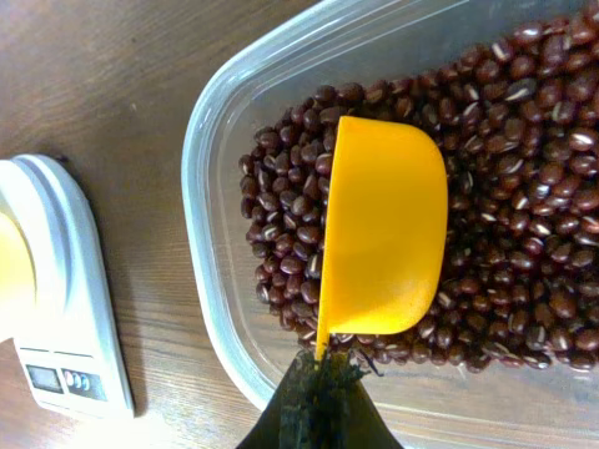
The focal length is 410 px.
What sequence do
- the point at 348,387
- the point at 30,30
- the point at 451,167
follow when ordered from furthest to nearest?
the point at 30,30 > the point at 451,167 > the point at 348,387

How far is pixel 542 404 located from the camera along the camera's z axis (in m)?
0.146

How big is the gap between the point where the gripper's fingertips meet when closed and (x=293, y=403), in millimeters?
28

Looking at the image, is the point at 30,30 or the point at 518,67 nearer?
the point at 518,67

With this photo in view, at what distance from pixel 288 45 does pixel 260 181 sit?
4.5 centimetres

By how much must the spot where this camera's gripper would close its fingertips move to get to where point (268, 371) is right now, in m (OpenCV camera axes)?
(-0.016, 0.014, 0.041)

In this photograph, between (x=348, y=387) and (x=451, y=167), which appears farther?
(x=451, y=167)

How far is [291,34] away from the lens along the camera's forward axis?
10.7cm

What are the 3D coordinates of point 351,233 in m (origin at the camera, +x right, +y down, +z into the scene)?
(0.012, 0.002, 0.095)

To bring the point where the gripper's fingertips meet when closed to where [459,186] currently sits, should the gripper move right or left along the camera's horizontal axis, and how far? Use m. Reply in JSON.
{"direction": "right", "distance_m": 0.041}

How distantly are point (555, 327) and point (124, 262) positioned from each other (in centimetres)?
28.2

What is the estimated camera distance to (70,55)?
320 mm

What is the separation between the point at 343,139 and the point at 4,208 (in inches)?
12.84

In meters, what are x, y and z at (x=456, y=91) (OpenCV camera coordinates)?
(0.046, -0.039, 0.115)

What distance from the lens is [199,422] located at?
0.276 m

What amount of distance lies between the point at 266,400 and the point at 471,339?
66 mm

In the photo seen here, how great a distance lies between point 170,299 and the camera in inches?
10.96

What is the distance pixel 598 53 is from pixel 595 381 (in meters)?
0.111

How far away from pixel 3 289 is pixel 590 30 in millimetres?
346

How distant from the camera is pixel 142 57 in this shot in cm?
26.8

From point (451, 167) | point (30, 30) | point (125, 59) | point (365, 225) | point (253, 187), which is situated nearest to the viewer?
point (365, 225)

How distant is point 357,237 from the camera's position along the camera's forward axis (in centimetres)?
9.5

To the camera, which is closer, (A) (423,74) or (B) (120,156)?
(A) (423,74)

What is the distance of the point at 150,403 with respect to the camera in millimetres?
308

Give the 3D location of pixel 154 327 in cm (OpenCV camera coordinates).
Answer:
(-10.2, 7.3, 29.3)

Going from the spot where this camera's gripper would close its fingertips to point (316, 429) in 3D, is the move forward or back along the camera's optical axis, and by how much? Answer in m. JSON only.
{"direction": "back", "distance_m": 0.024}

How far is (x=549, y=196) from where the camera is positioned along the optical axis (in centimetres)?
10.7
